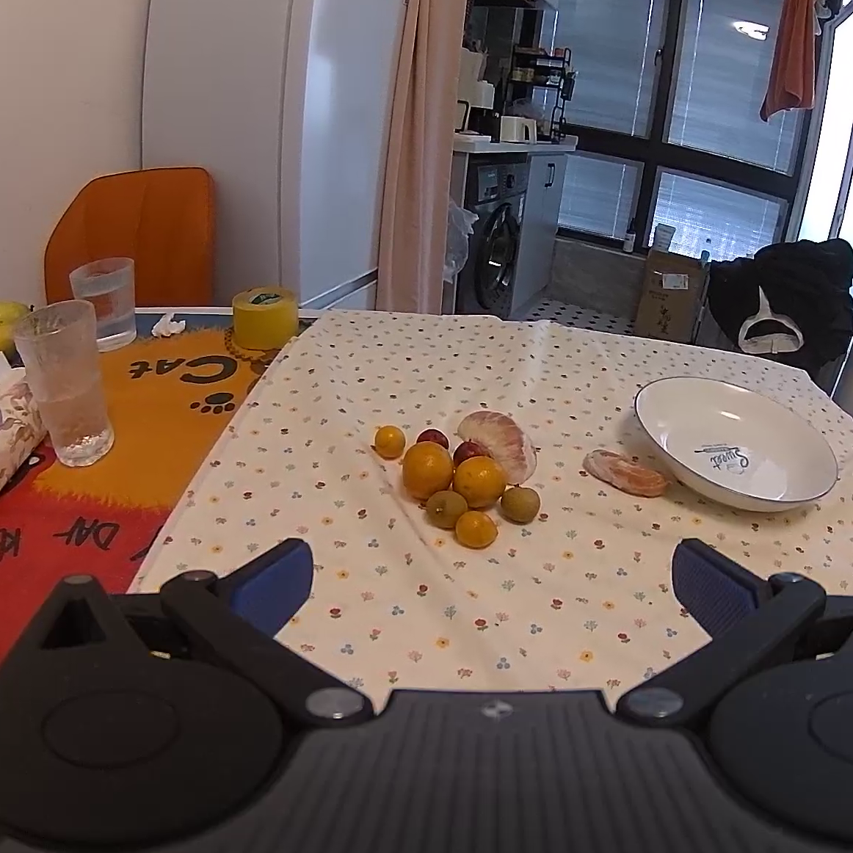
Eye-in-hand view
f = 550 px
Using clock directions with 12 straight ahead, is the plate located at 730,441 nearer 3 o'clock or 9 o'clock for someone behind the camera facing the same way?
3 o'clock.
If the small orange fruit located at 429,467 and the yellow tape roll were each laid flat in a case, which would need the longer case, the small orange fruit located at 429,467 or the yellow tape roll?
The yellow tape roll.
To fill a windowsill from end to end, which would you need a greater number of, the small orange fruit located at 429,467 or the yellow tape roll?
The small orange fruit.
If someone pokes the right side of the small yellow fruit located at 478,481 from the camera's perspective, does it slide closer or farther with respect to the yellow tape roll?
Closer.
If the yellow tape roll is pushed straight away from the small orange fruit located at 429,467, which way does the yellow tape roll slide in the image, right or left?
Left.
